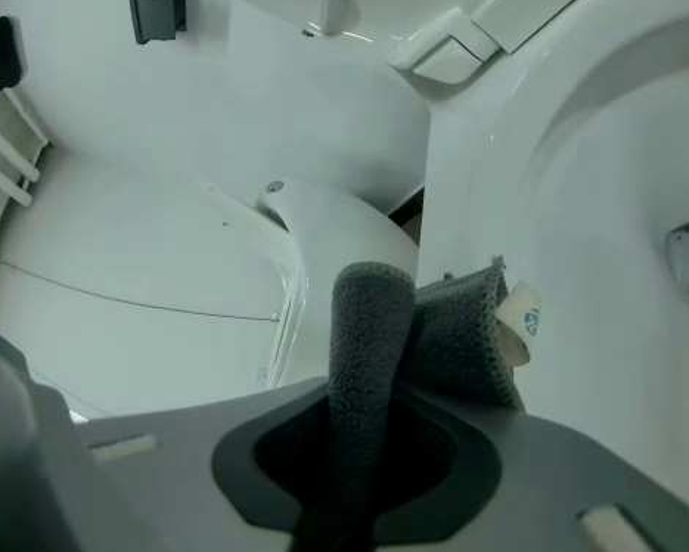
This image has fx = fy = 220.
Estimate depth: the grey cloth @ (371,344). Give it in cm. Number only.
8.1

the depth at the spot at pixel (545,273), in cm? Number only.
12.1

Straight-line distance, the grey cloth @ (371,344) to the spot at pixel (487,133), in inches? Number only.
6.2

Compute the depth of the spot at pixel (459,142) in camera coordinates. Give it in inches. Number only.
5.7

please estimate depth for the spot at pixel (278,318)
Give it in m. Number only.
1.224

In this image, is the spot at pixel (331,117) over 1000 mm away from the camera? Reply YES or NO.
NO

